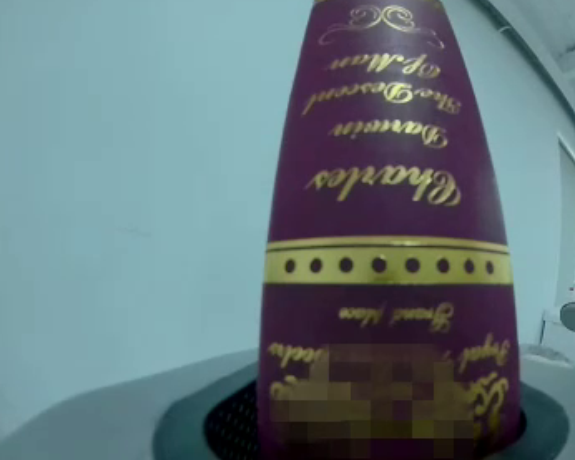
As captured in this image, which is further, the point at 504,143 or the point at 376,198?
the point at 504,143

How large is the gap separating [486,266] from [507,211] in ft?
4.27

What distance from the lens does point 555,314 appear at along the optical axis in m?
0.94

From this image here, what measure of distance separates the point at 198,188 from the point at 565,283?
2955mm

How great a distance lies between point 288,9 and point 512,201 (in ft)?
4.21

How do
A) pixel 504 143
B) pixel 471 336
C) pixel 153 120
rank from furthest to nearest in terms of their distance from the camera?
pixel 504 143, pixel 153 120, pixel 471 336

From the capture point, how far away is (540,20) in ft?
2.59

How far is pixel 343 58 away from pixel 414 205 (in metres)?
0.06

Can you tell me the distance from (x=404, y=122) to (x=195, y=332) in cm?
64.2

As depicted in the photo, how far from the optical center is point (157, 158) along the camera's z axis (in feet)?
1.86

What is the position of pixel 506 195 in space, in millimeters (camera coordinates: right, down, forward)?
(1028, -171, 890)

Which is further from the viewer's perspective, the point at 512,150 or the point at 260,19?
the point at 512,150

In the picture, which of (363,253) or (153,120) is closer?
(363,253)

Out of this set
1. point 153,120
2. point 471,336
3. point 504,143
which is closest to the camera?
point 471,336

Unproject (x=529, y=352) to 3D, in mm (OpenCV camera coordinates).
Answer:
(1079, 613, 745)

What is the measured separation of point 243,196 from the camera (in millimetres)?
618

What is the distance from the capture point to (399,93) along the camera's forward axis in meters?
0.06

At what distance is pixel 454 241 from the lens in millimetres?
51

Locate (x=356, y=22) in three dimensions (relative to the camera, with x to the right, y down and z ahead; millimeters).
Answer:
(20, -75, 72)

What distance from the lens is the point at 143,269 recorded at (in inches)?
22.02

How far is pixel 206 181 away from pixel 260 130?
18.2cm

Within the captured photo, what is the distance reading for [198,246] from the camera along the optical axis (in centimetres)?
59.2

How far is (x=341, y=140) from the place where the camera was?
65 mm
